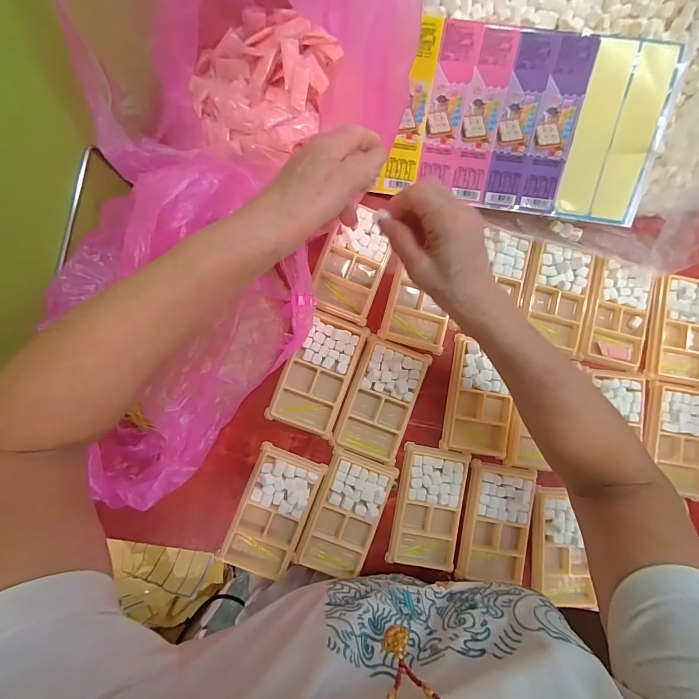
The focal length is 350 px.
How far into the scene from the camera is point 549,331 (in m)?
0.444

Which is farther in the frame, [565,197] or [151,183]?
[565,197]

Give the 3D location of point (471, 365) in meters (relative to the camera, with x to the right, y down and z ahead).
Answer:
(0.146, 0.020, 0.420)

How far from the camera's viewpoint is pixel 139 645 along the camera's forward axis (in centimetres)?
19.5

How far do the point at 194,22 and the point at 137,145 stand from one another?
0.110 meters

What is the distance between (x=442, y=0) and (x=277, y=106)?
0.209 m

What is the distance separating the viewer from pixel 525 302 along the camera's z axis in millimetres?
435

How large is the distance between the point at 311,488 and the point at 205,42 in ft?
1.676

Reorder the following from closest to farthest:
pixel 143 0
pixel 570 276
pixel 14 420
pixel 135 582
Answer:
pixel 14 420 < pixel 143 0 < pixel 570 276 < pixel 135 582

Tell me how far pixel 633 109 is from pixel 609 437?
353 mm

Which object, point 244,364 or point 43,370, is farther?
point 244,364

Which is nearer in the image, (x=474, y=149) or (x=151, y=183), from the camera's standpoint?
(x=151, y=183)

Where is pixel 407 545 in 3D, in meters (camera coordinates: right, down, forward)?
(0.069, 0.231, 0.415)

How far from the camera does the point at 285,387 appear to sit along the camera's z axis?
408 mm

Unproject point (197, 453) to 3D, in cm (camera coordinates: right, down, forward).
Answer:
(-15.6, 10.7, 36.2)

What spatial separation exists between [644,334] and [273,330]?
453mm

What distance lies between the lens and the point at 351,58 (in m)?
0.249

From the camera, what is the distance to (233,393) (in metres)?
0.383

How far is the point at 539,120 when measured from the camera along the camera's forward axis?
0.392 meters

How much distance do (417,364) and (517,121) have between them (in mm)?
296

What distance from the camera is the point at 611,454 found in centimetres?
28.4

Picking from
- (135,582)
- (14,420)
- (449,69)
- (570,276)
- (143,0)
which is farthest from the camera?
(135,582)

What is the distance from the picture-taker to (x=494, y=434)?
1.399 feet
